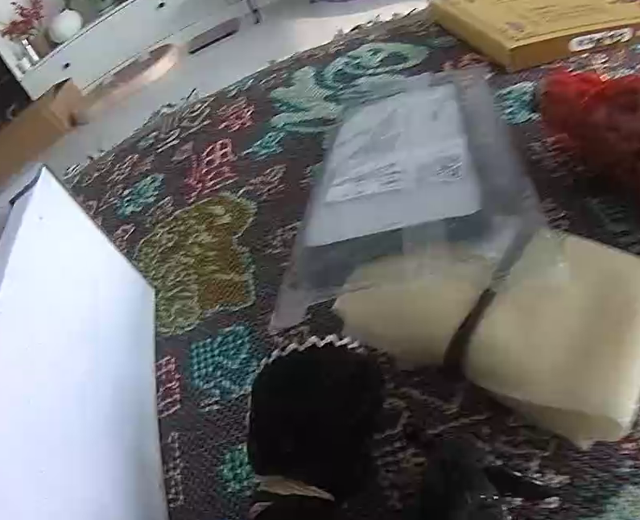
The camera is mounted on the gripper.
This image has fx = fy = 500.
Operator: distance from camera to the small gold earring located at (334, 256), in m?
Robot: There isn't a small gold earring in this view.
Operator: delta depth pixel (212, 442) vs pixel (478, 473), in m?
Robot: Depth-wise, pixel (212, 442) exceeds pixel (478, 473) by 0.076 meters.
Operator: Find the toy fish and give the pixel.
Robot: No toy fish in view, so I can't say.
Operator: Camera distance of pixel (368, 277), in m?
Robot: Looking through the camera, pixel (368, 277) is about 0.177 meters away.
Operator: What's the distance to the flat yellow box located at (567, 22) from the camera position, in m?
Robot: Looking through the camera, the flat yellow box located at (567, 22) is about 0.287 meters away.
